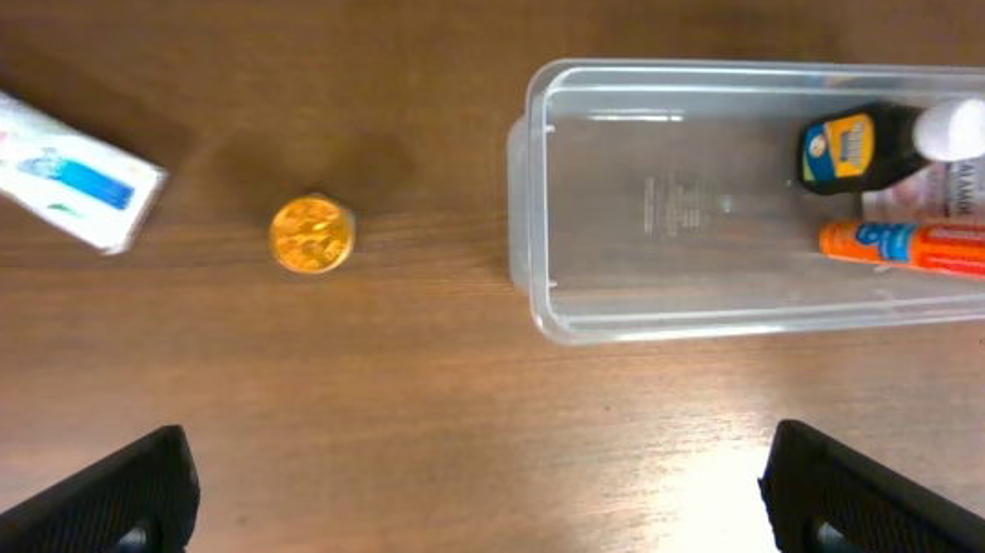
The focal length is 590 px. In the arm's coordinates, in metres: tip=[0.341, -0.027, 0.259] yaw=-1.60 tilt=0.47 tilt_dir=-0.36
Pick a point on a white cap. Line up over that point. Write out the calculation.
White cap: pixel (960, 128)
Where the gripper would land: (411, 295)
Gap right in the image ≈ 0.263 m
Gap up in the image ≈ 0.094 m
Image right, in the arm's axes = (cos(yaw), sin(yaw)) = (cos(-1.60), sin(-1.60)) = (-0.029, -1.000)
Image up, in the arm's axes = (-sin(yaw), cos(yaw)) = (1.000, -0.029)
Move = gap right × image right + gap up × image up = 0.263 × (-0.029, -1.000) + 0.094 × (1.000, -0.029) = (0.086, -0.266) m
Goal = tip + move = (0.341, -0.027) + (0.086, -0.266) = (0.427, -0.293) m
Distance to move = √(0.086² + (-0.266)²) = 0.280 m
Lined up before moving (within 0.02 m)? 0.280 ≥ 0.02, so no
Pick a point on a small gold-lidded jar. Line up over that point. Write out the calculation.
Small gold-lidded jar: pixel (312, 228)
Where the gripper would land: (411, 295)
Gap right in the image ≈ -0.053 m
Gap up in the image ≈ 0.039 m
Image right, in the arm's axes = (cos(yaw), sin(yaw)) = (cos(-1.60), sin(-1.60)) = (-0.029, -1.000)
Image up, in the arm's axes = (-sin(yaw), cos(yaw)) = (1.000, -0.029)
Move = gap right × image right + gap up × image up = -0.053 × (-0.029, -1.000) + 0.039 × (1.000, -0.029) = (0.041, 0.052) m
Goal = tip + move = (0.341, -0.027) + (0.041, 0.052) = (0.382, 0.025) m
Distance to move = √(0.041² + 0.052²) = 0.066 m
Lined up before moving (within 0.02 m)? 0.066 ≥ 0.02, so no
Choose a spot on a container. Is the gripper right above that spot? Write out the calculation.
Container: pixel (663, 215)
Where the gripper would land: (411, 295)
Gap right in the image ≈ 0.164 m
Gap up in the image ≈ 0.052 m
Image right, in the arm's axes = (cos(yaw), sin(yaw)) = (cos(-1.60), sin(-1.60)) = (-0.029, -1.000)
Image up, in the arm's axes = (-sin(yaw), cos(yaw)) = (1.000, -0.029)
Move = gap right × image right + gap up × image up = 0.164 × (-0.029, -1.000) + 0.052 × (1.000, -0.029) = (0.047, -0.166) m
Goal = tip + move = (0.341, -0.027) + (0.047, -0.166) = (0.388, -0.193) m
Distance to move = √(0.047² + (-0.166)²) = 0.173 m
Lined up (within 0.02 m)? 0.173 ≥ 0.02, so no
